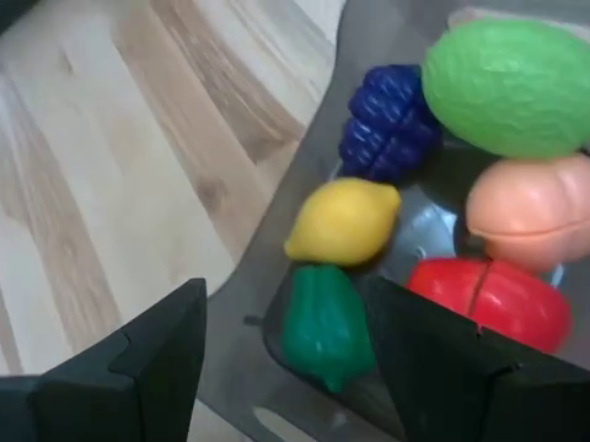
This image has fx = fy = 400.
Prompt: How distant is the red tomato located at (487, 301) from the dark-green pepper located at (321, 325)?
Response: About 0.066 metres apart.

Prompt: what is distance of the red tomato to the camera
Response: Its depth is about 0.152 metres.

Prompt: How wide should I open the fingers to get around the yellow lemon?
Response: Close to 0.046 metres.

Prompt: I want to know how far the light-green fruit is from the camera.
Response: Approximately 0.146 metres.

